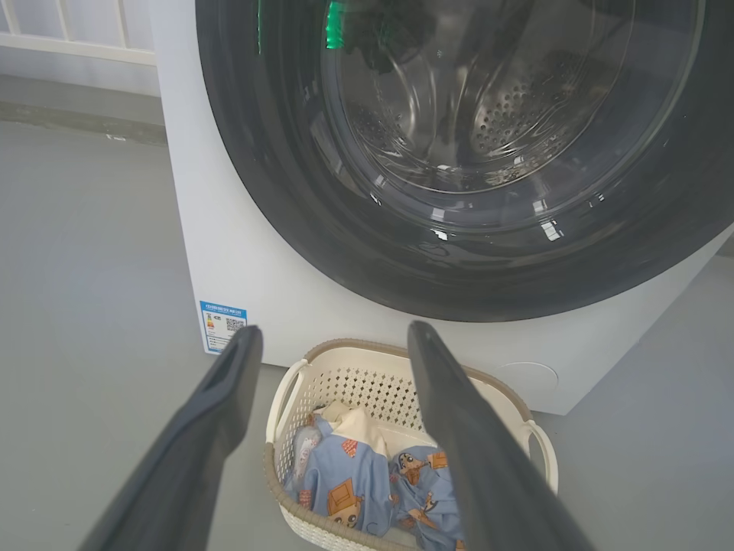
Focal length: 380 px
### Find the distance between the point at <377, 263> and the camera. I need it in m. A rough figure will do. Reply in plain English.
It's roughly 0.40m from the lens.

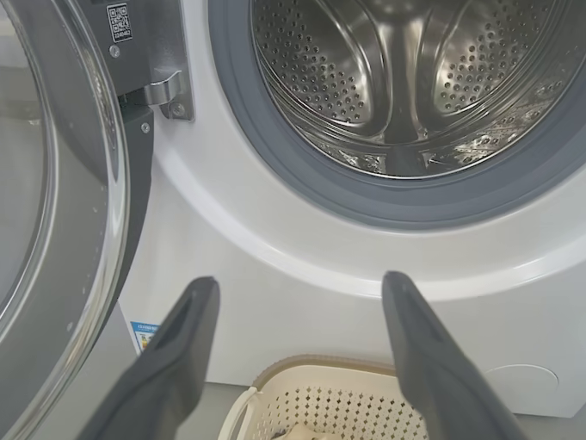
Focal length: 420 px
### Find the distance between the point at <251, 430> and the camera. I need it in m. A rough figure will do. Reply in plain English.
It's roughly 0.44m from the lens.

